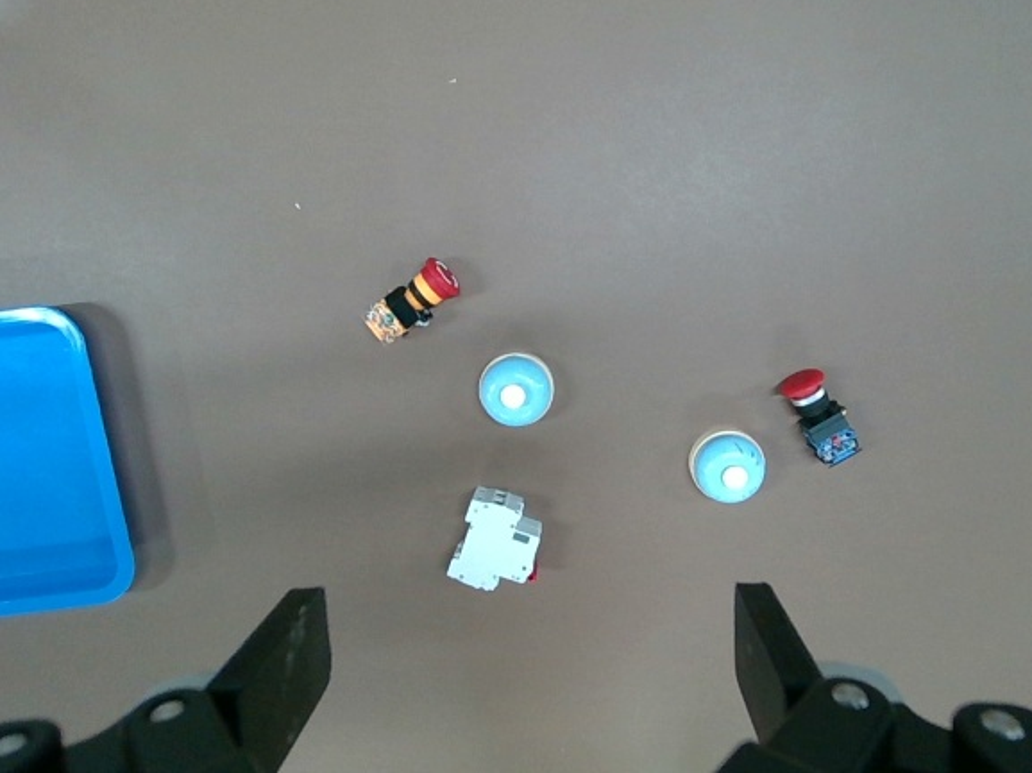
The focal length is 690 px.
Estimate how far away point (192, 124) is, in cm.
57.2
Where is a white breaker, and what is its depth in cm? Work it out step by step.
Location: (503, 539)
Edges: (484, 588), (514, 497)
Apparent size = √((514 - 484)² + (588 - 497)²) = 96 px
True size ≈ 8.2 cm
Distance = focal length × true size / apparent size = 690 × 8.2 / 96 = 58.9 cm
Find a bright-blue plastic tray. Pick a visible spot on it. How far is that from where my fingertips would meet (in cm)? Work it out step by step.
Where the fingertips would meet: pixel (530, 598), depth ≈ 16.4 cm
Bright-blue plastic tray: pixel (65, 544), depth ≈ 62.2 cm
Ahead = object depth - fingertip depth = 62.2 - 16.4 = 45.8 cm
Right of the fingertips ≈ -45.3 cm
Down from the fingertips ≈ 12.0 cm
Total distance = √(ahead² + right² + down²) = √(45.8² + (-45.3)² + 12.0²) = 65.5 cm
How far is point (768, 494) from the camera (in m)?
0.614
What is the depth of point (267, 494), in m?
0.618
